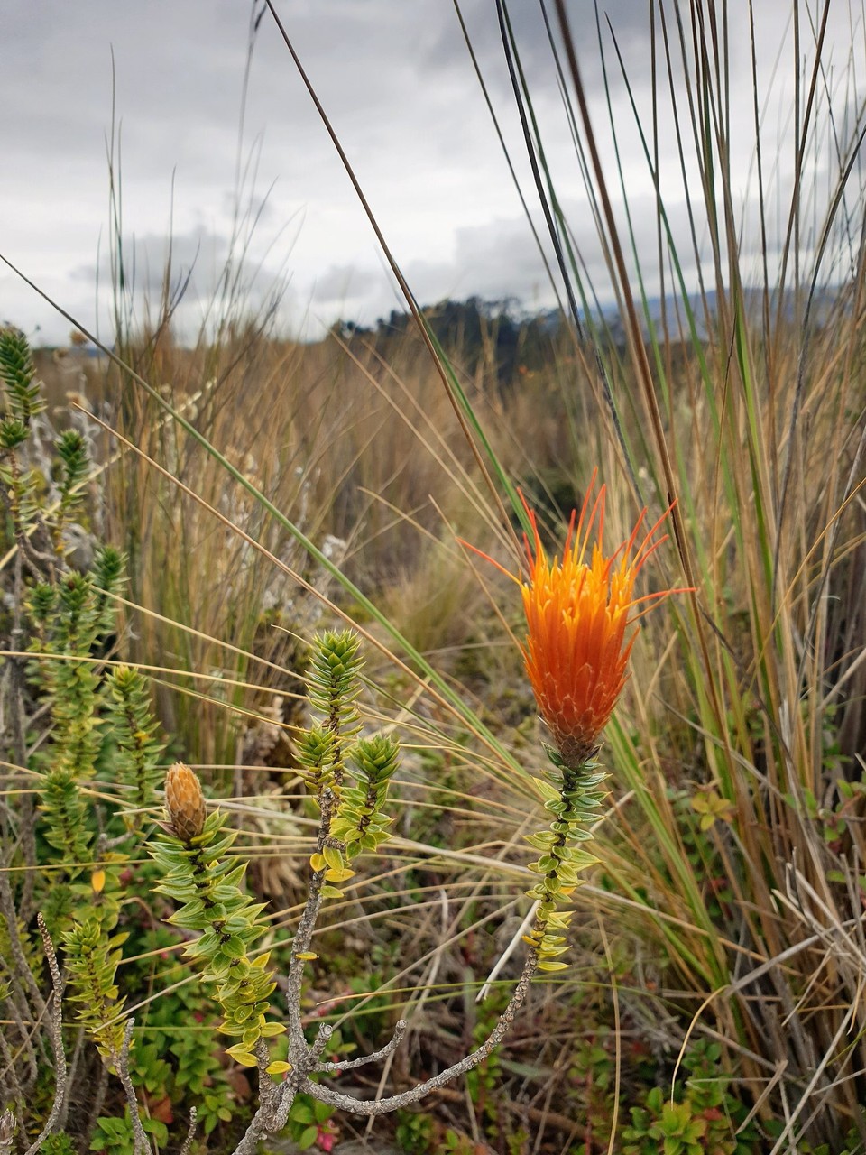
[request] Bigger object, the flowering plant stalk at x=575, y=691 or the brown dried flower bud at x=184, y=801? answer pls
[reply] The flowering plant stalk
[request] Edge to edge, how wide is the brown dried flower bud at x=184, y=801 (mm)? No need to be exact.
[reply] 8 millimetres
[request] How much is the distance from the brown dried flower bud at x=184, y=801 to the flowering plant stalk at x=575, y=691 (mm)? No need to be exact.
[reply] 83 millimetres
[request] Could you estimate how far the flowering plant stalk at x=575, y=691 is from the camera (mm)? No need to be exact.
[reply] 198 millimetres
